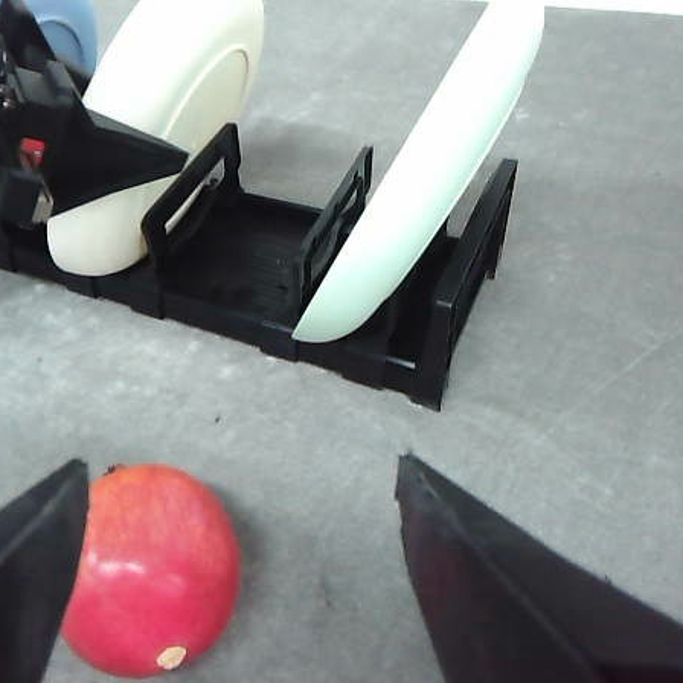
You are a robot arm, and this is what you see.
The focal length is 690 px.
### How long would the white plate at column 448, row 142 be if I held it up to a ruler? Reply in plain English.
close to 15.8 cm

